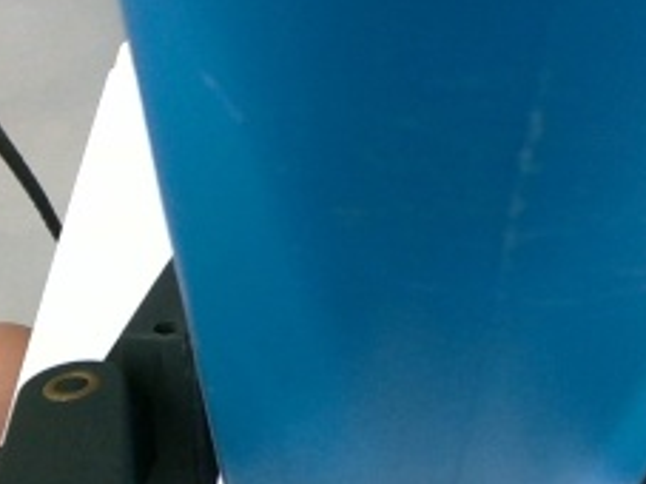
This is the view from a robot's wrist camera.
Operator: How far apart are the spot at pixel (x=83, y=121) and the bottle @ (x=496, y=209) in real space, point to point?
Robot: 163.0 cm.
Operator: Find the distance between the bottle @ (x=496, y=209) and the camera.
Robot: 4.3 cm.
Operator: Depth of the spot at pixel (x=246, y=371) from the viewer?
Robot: 6.0 cm.
